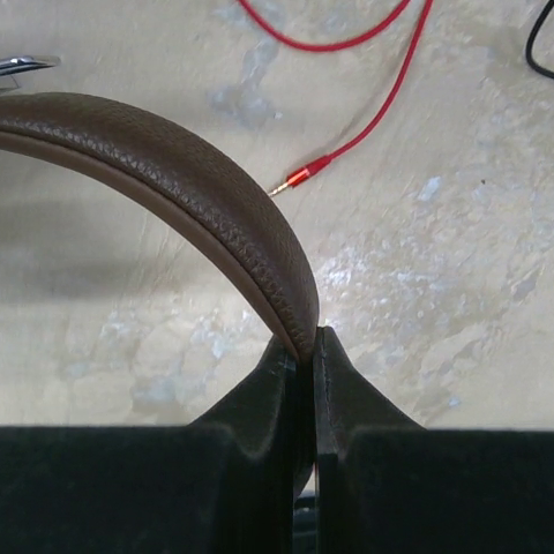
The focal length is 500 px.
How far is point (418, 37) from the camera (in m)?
0.248
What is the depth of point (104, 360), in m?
0.277
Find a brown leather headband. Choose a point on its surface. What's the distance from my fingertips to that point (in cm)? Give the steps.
Where the fingertips would meet: pixel (304, 336), depth ≈ 15.0 cm
Brown leather headband: pixel (88, 133), depth ≈ 10.1 cm
Ahead = object depth − fingertip depth = 10.1 − 15.0 = -4.9 cm
Right of the fingertips ≈ -4.4 cm
Down from the fingertips ≈ -4.6 cm
Total distance = √(ahead² + right² + down²) = √((-4.9)² + (-4.4)² + (-4.6)²) = 8.0 cm
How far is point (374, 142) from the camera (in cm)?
26.5
